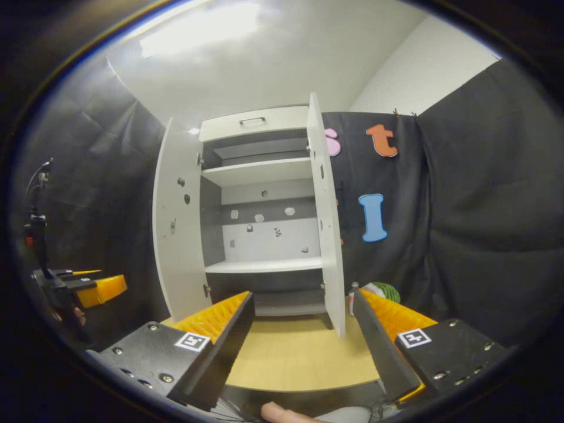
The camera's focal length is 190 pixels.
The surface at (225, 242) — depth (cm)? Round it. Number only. 95
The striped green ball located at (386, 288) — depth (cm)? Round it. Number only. 70
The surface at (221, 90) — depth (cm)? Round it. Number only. 170
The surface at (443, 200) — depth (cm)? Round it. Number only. 78
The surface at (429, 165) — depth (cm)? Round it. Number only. 87
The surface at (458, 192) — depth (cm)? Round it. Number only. 66
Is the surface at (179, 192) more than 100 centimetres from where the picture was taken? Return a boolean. False
